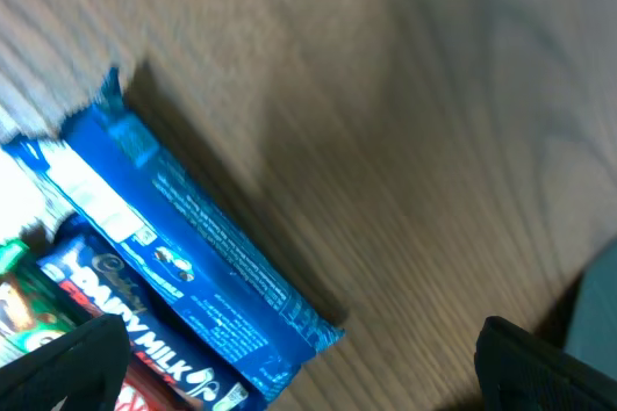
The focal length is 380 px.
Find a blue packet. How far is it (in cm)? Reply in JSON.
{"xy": [116, 174], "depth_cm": 14.2}
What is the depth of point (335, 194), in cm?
21.3
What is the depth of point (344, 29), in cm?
19.5
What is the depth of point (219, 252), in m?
0.163
